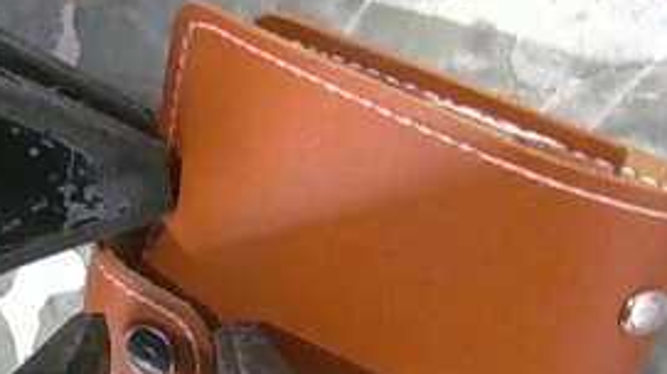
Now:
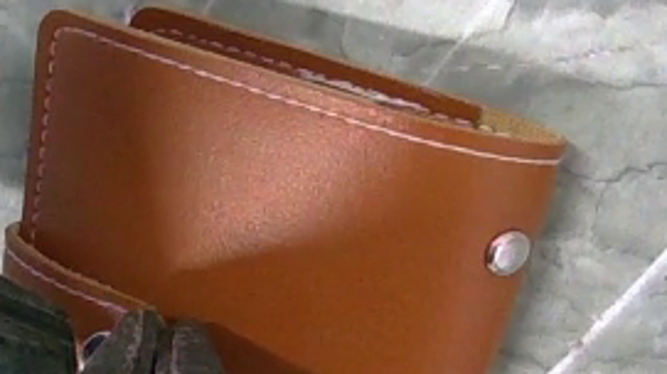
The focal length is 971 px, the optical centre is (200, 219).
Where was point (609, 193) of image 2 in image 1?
out of view
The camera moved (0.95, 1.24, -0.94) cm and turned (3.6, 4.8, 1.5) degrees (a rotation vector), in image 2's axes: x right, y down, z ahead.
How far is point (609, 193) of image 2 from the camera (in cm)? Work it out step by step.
In image 1: out of view, so can't triangulate
Depth by eye ≈ 13.4 cm
